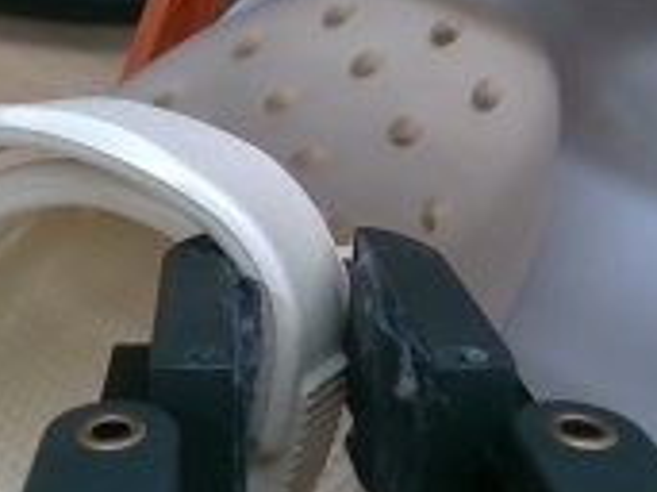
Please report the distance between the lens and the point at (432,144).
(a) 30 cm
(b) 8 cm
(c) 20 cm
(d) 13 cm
c
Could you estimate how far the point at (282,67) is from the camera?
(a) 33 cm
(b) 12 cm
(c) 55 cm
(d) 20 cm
d
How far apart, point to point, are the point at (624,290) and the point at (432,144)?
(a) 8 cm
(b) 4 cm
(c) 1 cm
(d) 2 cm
a
